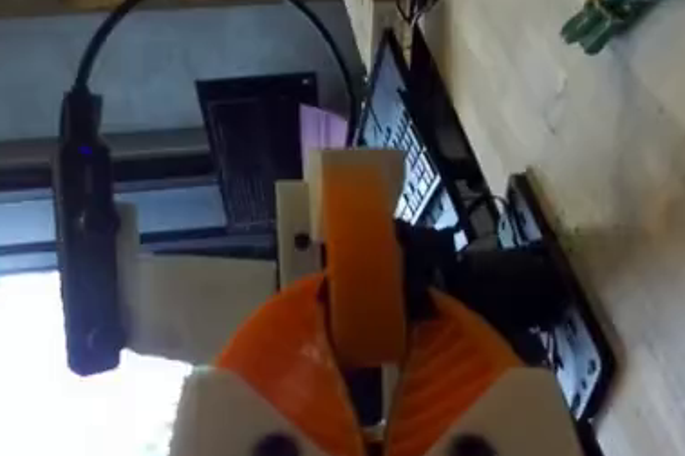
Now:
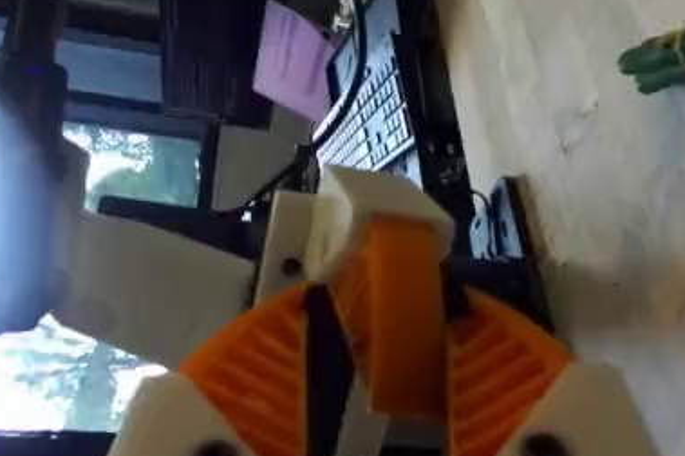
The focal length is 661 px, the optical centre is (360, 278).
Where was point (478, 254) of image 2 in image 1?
[506, 248]
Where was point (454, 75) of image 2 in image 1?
[459, 108]
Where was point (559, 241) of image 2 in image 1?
[568, 212]
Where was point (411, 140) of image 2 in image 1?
[437, 178]
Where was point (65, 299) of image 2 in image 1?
[138, 331]
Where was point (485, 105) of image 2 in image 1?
[487, 123]
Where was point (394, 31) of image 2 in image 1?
[400, 89]
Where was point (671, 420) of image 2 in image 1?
out of view
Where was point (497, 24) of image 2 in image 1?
[480, 51]
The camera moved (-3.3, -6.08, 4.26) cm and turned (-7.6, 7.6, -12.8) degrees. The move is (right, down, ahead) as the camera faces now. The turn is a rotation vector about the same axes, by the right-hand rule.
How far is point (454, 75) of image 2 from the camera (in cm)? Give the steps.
In image 1: (459, 108)
Lens distortion: small
Corrected for the turn = (459, 108) rotated by (7.6, -7.6, 12.8) degrees = (419, 32)
Disparity in y = 32 - 75 = -43 px
Pixels from centre = 32 - 278 = -246 px
Depth = (focal length × move down - pixels from centre × move ahead) / disparity = (661 × (-6.08) - (-246) × 4.26) / (-43) = (-4018.88 - (-1047.96)) / (-43) = -2970.92 / (-43) = 69.1 cm
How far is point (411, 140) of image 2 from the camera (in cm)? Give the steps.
In image 1: (437, 178)
Lens distortion: small
Corrected for the turn = (437, 178) rotated by (7.6, -7.6, 12.8) degrees = (381, 98)
Disparity in y = 98 - 140 = -42 px
Pixels from centre = 98 - 278 = -180 px
Depth = (focal length × move down - pixels from centre × move ahead) / disparity = (661 × (-6.08) - (-180) × 4.26) / (-42) = (-4018.88 - (-766.8)) / (-42) = -3252.08 / (-42) = 77.4 cm
